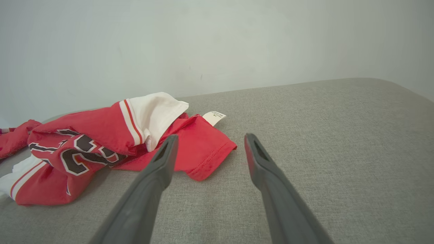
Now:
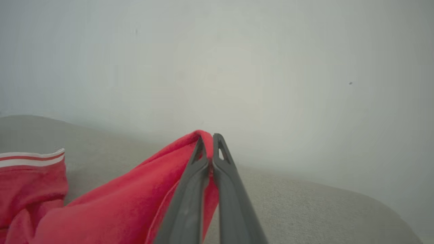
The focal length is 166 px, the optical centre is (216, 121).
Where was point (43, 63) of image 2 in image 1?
[69, 68]
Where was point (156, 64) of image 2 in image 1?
[163, 29]
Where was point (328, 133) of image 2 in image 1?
[330, 37]
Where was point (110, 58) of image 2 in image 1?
[123, 40]
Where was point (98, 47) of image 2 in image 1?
[110, 34]
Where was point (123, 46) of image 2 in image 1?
[131, 23]
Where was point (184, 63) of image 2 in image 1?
[186, 18]
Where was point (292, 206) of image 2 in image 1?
[313, 90]
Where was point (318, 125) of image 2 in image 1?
[320, 32]
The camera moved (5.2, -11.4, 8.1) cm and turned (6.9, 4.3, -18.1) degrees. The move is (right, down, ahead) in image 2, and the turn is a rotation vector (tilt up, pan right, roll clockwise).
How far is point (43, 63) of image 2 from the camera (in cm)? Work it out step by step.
Same point in image 1: (69, 68)
Lens distortion: too large to triangulate
Depth ≈ 54.2 cm
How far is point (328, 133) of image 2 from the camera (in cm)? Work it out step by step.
Same point in image 1: (330, 37)
Lens distortion: too large to triangulate
Depth ≈ 46.4 cm
